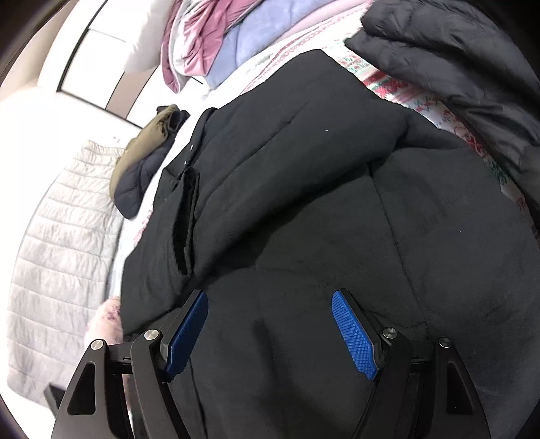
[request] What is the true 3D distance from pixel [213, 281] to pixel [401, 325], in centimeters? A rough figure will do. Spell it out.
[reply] Seventeen centimetres
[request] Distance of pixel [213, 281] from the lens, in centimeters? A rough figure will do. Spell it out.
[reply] Nineteen centimetres
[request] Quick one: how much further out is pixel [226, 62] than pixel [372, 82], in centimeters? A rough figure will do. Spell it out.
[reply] Twenty-seven centimetres
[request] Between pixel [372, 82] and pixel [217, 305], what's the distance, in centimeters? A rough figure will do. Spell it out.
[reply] Twenty-six centimetres
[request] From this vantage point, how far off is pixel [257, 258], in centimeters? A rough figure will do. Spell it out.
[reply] Sixteen centimetres
